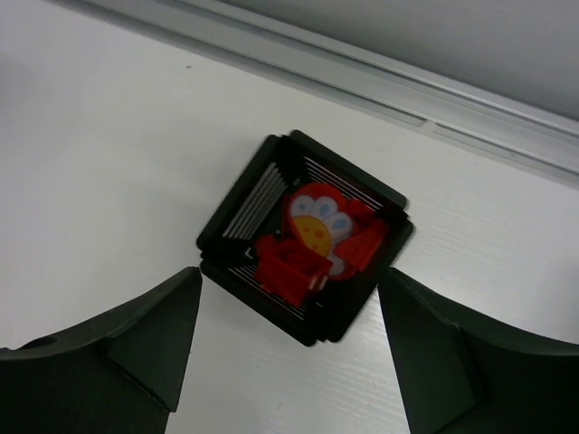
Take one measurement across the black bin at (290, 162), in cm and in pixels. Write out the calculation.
True size ≈ 8.6 cm
Edges: (255, 309), (352, 164)
Apparent size = √((352 - 255)² + (309 - 164)²) = 174 px
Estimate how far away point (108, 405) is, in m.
0.07
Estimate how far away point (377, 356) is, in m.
0.27
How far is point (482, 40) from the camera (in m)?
0.26
